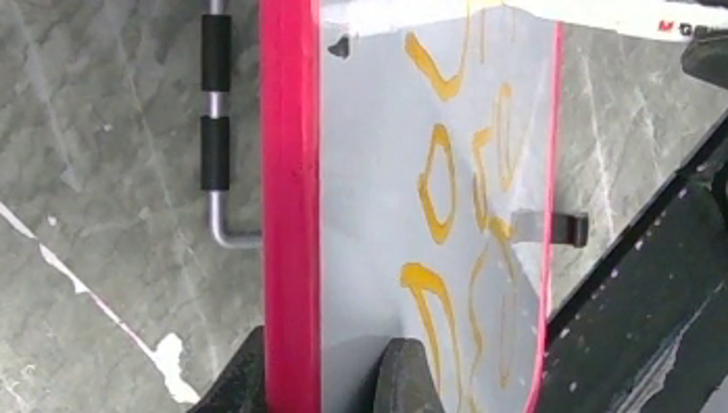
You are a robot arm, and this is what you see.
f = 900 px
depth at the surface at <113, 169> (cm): 31.1
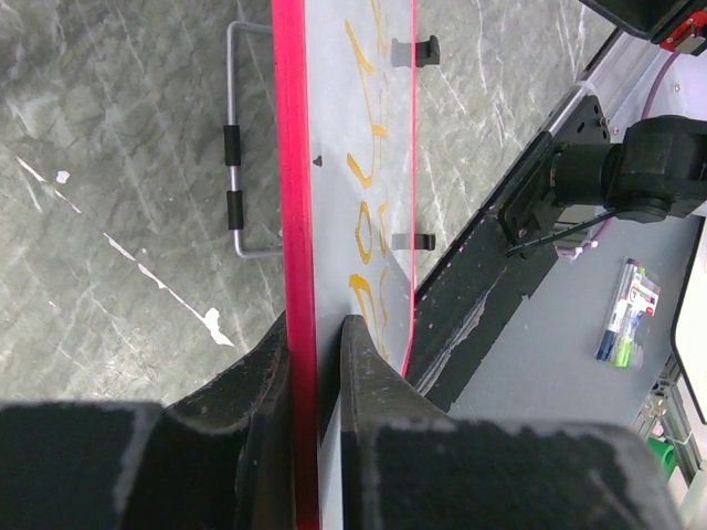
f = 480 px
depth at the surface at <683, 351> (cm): 70.6
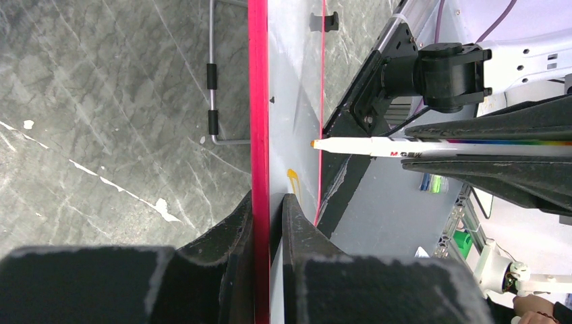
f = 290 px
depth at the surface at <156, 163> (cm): 28.7
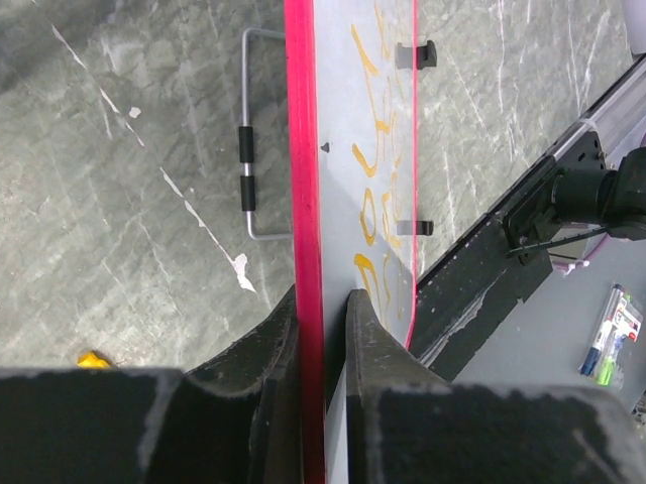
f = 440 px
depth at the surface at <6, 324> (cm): 27.2
